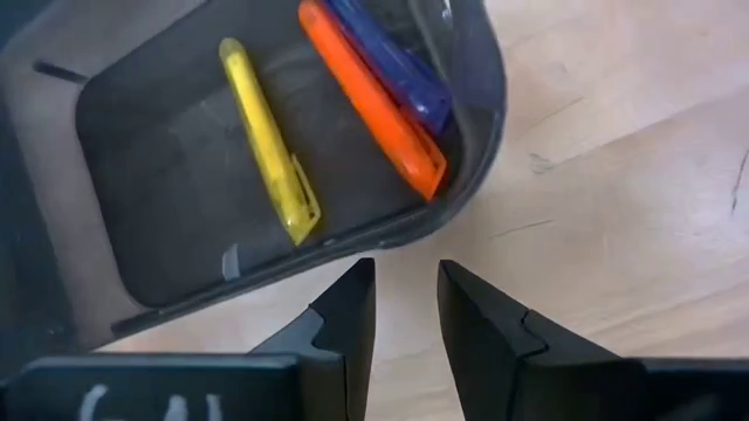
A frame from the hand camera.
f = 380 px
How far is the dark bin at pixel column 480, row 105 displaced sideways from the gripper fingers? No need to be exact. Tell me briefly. 27 millimeters to the right or so.
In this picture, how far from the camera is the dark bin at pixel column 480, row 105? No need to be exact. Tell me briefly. I'd say 137 millimeters.
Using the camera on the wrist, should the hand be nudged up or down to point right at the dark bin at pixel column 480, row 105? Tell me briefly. Nudge it up.
